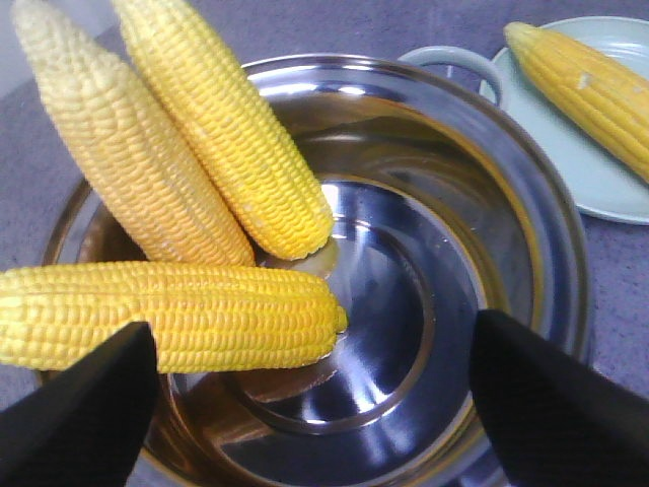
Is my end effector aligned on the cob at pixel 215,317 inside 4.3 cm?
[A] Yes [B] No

[B]

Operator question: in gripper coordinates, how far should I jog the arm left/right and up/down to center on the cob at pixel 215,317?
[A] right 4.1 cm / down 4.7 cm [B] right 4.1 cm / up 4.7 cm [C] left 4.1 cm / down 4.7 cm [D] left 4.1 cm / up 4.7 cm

[C]

